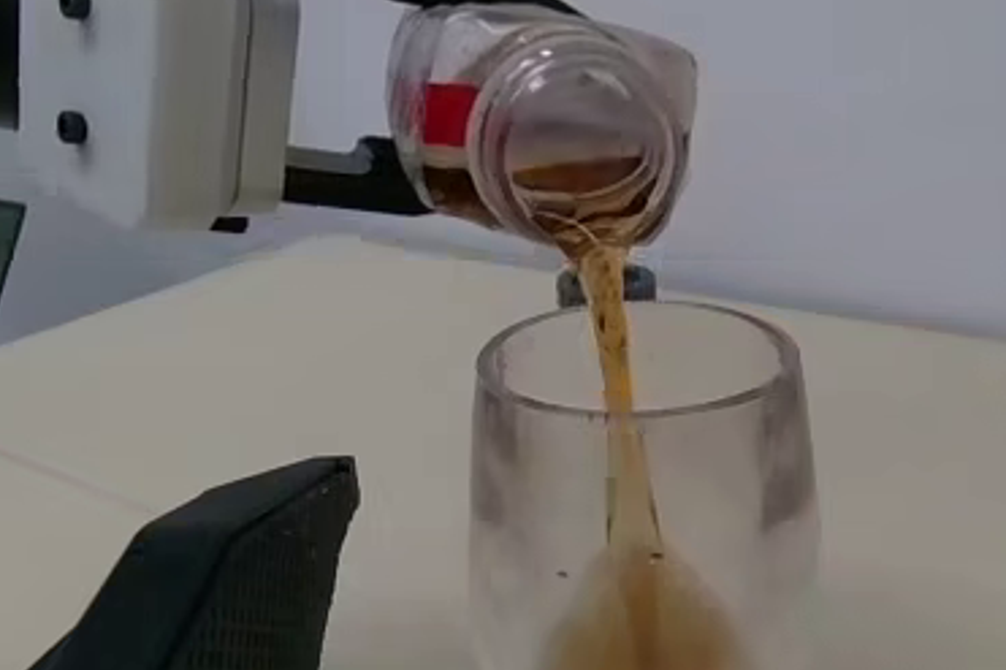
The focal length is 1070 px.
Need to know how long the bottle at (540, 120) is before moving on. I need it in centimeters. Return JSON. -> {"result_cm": 5.6}
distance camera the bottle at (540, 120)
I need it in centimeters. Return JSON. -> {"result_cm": 18.3}
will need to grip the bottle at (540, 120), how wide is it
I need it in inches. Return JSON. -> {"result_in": 1.5}
